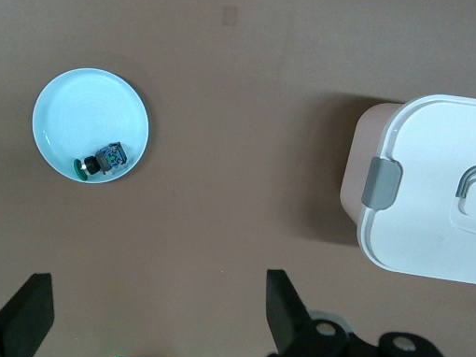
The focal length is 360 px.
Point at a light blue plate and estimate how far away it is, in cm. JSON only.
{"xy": [75, 109], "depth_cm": 58.1}
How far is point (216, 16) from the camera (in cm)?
55.0
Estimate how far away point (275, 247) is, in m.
0.63
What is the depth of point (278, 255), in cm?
63.4
